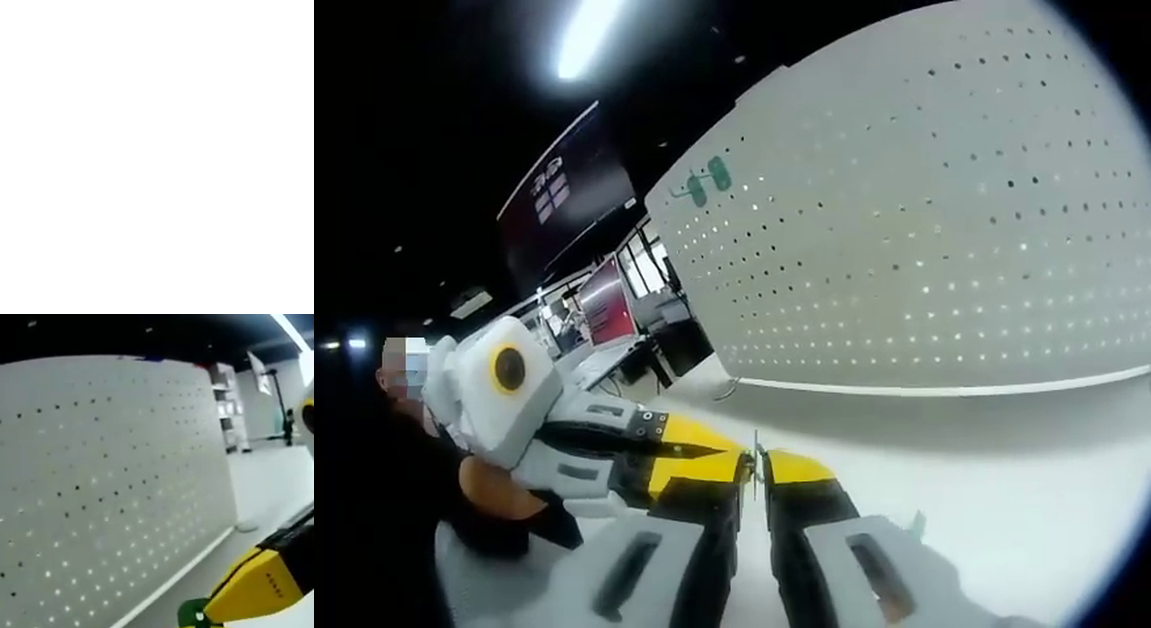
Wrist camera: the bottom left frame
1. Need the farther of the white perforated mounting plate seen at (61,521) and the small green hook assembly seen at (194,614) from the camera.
Farther: the white perforated mounting plate
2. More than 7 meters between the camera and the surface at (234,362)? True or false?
false
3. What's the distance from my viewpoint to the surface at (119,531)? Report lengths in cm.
Depth: 31.0 centimeters.
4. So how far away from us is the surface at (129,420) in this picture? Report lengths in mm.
About 339 millimeters.
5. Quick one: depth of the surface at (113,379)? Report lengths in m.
About 0.324 meters.
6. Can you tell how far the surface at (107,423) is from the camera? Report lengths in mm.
About 313 millimeters from the camera.
